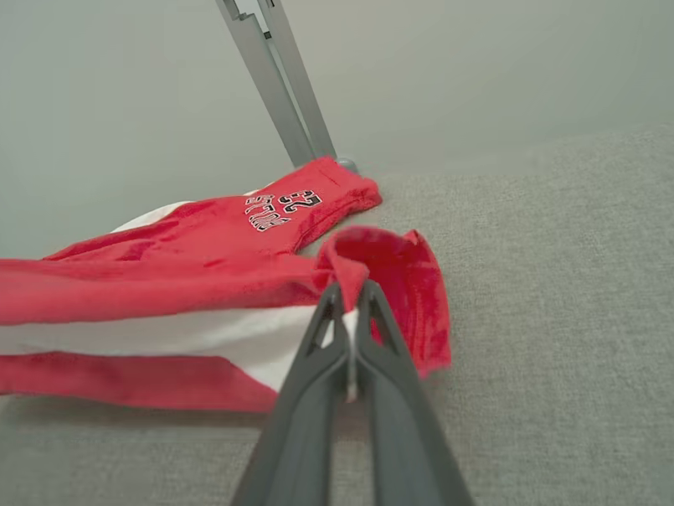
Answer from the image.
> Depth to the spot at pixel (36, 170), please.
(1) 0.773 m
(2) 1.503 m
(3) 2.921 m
(1) 0.773 m
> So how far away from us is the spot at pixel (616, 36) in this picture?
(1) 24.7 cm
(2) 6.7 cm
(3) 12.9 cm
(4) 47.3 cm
(4) 47.3 cm
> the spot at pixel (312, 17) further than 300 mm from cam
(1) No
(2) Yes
(2) Yes
